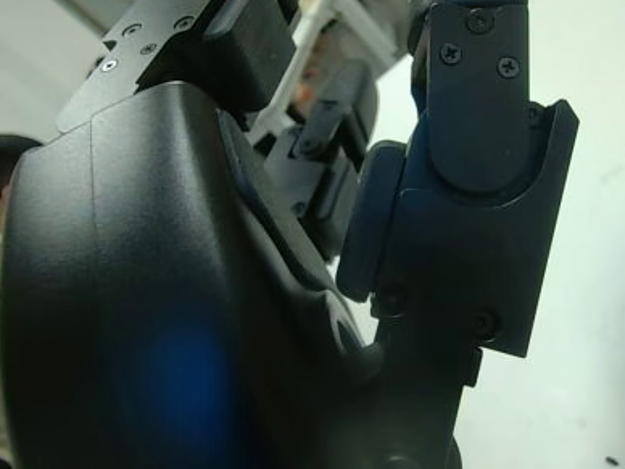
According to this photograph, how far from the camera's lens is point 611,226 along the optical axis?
7.90 inches

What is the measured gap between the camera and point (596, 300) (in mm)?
184

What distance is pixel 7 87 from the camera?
2.357 metres

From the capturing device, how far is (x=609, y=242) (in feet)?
0.643

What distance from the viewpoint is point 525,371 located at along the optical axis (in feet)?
0.634

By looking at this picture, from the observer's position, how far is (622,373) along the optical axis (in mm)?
159

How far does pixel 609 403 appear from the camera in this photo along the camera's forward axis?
157 millimetres

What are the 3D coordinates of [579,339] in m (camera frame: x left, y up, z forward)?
(-0.105, -0.042, 0.181)

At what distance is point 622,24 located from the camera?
11.25 inches

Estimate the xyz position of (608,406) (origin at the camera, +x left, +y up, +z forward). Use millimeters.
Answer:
(-101, -59, 157)

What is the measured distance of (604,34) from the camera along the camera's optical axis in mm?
295

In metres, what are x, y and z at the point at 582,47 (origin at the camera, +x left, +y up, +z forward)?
(-0.189, 0.131, 0.310)

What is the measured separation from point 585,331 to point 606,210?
0.063 meters
